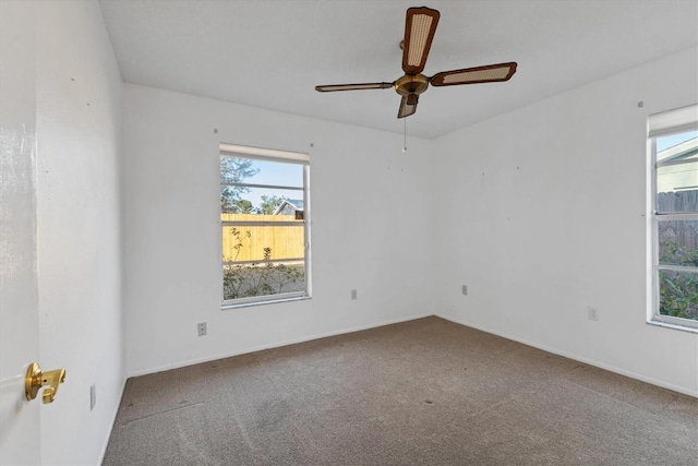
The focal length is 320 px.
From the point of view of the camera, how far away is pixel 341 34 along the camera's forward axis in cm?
224

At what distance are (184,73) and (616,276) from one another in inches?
165

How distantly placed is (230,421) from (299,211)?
227 cm

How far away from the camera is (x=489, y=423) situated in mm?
2121

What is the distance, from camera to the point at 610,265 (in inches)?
114

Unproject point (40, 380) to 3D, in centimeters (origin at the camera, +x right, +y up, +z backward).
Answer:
(-61, -29, -64)

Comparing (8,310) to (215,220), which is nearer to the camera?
(8,310)

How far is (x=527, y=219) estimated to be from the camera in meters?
3.57

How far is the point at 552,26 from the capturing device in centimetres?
217

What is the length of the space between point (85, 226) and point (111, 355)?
1091 mm

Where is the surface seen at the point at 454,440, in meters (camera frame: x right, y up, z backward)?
(0.65, -1.27, -1.96)

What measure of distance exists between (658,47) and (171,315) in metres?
4.63

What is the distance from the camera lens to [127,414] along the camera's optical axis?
7.43ft

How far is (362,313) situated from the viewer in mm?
4152

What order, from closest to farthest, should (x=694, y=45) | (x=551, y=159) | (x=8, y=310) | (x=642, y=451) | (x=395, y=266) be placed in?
1. (x=8, y=310)
2. (x=642, y=451)
3. (x=694, y=45)
4. (x=551, y=159)
5. (x=395, y=266)

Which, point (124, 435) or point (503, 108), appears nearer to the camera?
point (124, 435)

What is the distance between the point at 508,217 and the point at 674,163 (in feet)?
4.72

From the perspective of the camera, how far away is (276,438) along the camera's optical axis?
2.01 meters

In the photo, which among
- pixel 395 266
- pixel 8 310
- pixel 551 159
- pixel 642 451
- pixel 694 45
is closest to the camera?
pixel 8 310

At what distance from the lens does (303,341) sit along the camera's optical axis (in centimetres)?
370

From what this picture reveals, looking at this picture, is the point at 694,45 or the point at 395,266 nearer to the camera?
the point at 694,45

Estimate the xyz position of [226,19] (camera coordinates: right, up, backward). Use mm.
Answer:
(-798, 1390, -2084)

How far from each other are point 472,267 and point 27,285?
4243mm
